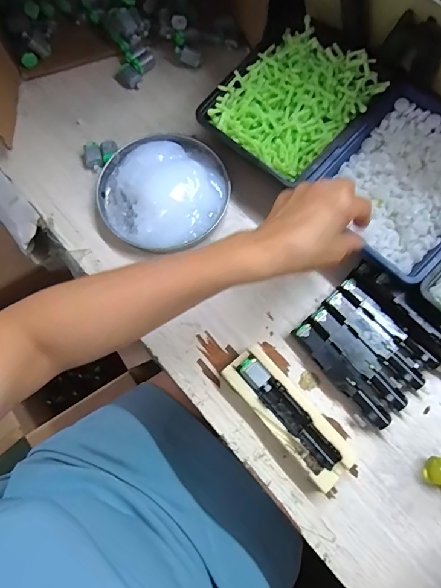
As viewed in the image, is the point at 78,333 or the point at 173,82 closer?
the point at 78,333

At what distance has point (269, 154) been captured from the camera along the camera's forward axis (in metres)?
0.404

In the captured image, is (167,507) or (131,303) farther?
(167,507)

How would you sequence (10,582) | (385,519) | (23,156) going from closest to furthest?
(10,582) → (385,519) → (23,156)

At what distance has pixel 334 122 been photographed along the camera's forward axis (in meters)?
0.405

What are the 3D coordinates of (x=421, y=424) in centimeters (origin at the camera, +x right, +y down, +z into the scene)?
(19.4, 12.6, 36.8)

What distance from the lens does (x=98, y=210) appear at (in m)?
0.425

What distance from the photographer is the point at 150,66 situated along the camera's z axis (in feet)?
1.610

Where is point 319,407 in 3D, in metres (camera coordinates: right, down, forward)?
(0.097, 0.111, 0.374)

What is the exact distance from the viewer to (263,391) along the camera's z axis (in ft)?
1.178

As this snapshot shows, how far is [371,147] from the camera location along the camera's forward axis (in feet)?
1.303

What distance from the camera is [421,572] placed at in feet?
1.087

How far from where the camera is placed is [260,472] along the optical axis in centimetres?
35.7

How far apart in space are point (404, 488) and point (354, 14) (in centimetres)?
45.1

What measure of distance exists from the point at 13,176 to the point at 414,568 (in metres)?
0.573

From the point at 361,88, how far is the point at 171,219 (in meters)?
0.241

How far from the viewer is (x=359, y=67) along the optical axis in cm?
39.8

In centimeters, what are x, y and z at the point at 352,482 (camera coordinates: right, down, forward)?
(12.3, 17.6, 35.5)

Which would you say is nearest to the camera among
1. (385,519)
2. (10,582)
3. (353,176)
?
(10,582)

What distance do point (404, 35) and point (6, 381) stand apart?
1.459ft

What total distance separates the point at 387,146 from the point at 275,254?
0.680ft

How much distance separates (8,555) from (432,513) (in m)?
0.343
